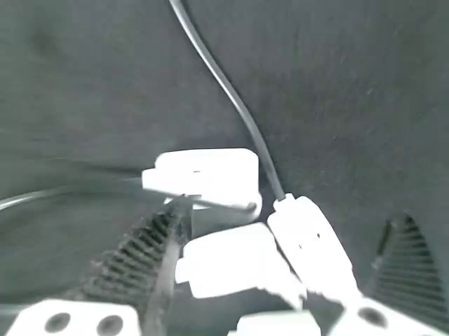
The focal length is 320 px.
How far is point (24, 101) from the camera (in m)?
0.15
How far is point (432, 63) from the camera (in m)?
0.17
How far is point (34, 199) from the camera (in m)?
0.17
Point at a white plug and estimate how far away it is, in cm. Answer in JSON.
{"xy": [312, 246], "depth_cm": 18.7}
